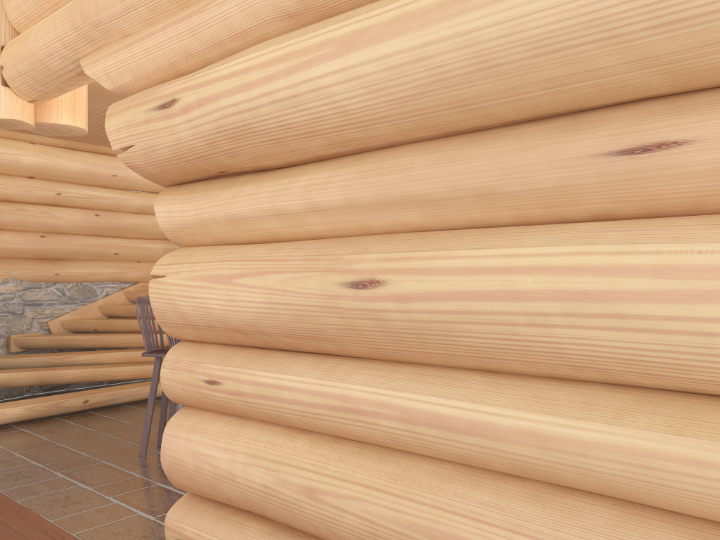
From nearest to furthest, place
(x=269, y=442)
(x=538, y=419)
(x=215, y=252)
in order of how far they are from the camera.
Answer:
1. (x=538, y=419)
2. (x=269, y=442)
3. (x=215, y=252)

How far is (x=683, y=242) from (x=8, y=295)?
802cm

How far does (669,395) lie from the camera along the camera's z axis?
157cm

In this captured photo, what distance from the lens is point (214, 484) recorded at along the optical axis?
8.58 feet

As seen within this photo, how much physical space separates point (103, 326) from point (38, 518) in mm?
4675

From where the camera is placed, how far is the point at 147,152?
299 cm

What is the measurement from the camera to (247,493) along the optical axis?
2458 mm

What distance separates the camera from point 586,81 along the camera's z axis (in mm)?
1666

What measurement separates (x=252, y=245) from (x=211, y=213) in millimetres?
314

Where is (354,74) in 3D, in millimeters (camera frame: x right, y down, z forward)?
(-20, -648, 2071)

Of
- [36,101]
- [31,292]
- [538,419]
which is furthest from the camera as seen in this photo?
[31,292]

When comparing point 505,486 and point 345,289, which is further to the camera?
point 345,289

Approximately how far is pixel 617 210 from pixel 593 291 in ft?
0.95

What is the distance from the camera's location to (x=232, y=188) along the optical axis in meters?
2.77

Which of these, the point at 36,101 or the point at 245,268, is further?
the point at 36,101

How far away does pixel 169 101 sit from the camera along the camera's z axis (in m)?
2.81

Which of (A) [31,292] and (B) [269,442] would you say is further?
(A) [31,292]

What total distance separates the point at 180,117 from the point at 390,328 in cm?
144

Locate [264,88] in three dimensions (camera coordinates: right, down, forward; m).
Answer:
(-0.36, -0.68, 2.36)

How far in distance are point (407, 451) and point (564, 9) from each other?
1431 mm

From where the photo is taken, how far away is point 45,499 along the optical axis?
416 centimetres

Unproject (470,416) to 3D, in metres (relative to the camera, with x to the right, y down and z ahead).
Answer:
(0.32, 0.43, 1.83)

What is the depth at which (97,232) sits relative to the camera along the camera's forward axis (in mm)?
8497
